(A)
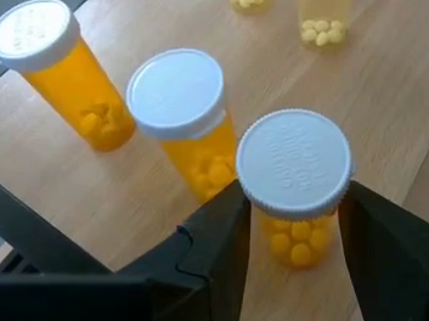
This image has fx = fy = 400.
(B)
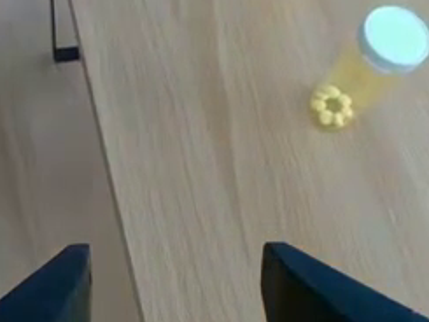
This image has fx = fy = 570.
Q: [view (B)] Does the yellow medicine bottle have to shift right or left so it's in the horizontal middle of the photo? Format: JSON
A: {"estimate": "left"}
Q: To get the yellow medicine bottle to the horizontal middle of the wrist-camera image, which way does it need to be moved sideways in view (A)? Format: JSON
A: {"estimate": "right"}
